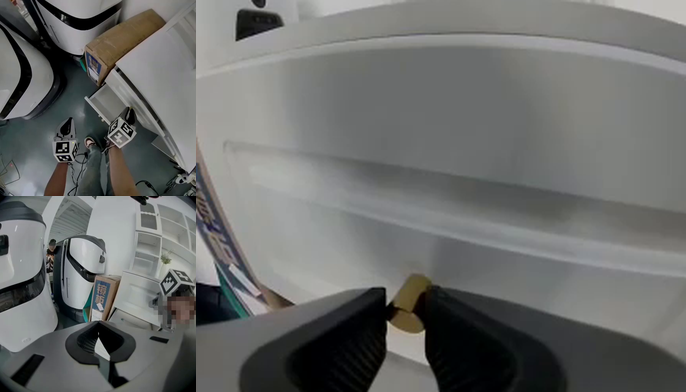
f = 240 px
1. In this picture, how far from the camera is the small brass knob at pixel [408, 301] in mm? Digits only.
111
2. Estimate the camera's range to the spot at pixel [508, 284]. Measure in mm. Digits only.
115
3. How far does the spot at pixel [530, 98] lie from the point of view of this shot in mm? Digits only.
71
4. How far is the spot at pixel [501, 231] from me, looking through this camera in mm? Digits only.
106
5. is the spot at pixel [408, 171] further away than 180 millimeters from cam
Write 1 for yes and 0 for no.
0
